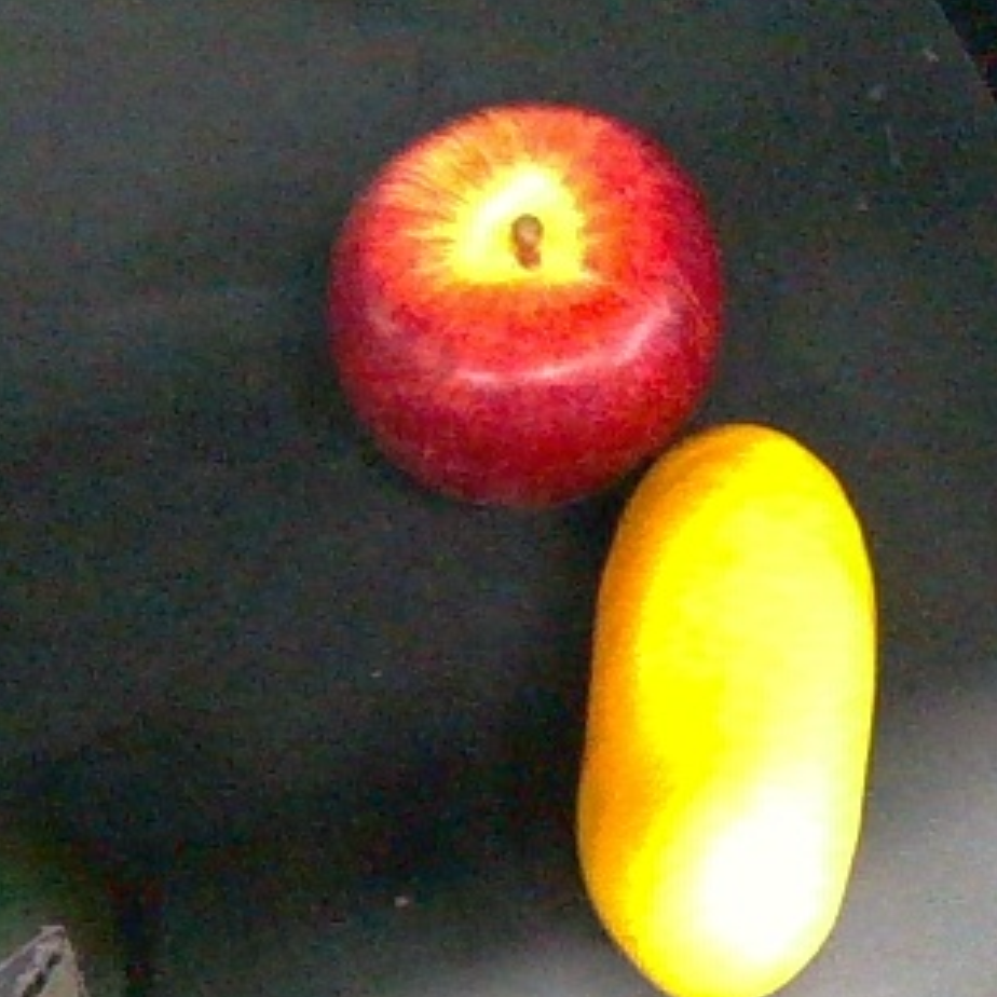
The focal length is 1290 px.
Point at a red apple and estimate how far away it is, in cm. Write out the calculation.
Location: (526, 292)
Opposite edges: (526, 108), (526, 503)
Span in pixels = 503 - 108 = 395 px
Real span ≈ 7.5 cm
Depth = focal length * real span / span in pixels = 1290 * 7.5 / 395 = 24.5 cm
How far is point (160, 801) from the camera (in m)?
0.27
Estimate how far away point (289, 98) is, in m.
0.32
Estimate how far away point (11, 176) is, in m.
0.31
